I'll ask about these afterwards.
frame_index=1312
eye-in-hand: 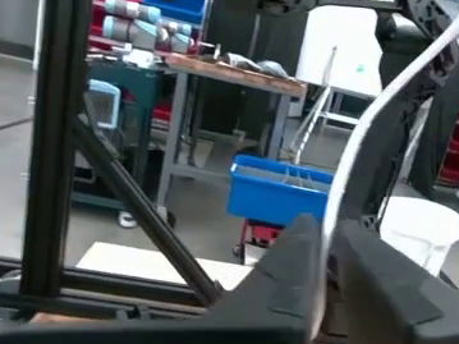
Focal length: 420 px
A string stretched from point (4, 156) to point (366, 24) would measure 11.6 ft.
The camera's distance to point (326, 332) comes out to 1.7 ft.
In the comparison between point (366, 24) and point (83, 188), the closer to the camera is point (83, 188).
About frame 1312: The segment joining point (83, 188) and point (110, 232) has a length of 1.1 ft.
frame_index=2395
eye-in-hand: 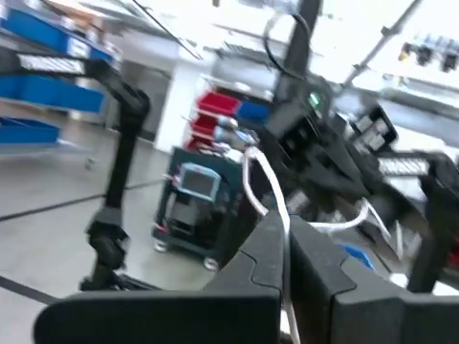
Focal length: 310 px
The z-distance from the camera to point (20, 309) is 5.2 ft.
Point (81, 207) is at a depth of 10.0 ft.
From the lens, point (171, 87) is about 18.9 ft away.
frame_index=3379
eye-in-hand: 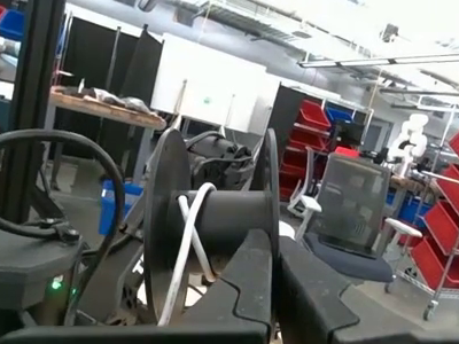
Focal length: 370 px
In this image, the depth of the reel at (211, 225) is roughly 0.4 ft.
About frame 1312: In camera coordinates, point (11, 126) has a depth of 12.5 ft.
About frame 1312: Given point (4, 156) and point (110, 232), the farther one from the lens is point (4, 156).
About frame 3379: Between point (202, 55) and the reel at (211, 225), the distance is 16.2 ft.
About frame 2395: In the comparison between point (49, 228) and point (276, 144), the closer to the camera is point (276, 144).
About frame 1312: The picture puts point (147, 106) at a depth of 7.3 ft.
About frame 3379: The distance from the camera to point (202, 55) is 15.8 ft.
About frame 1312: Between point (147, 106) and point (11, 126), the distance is 7.0 ft.
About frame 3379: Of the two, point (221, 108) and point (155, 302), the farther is point (221, 108).
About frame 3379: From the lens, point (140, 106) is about 7.7 ft away.
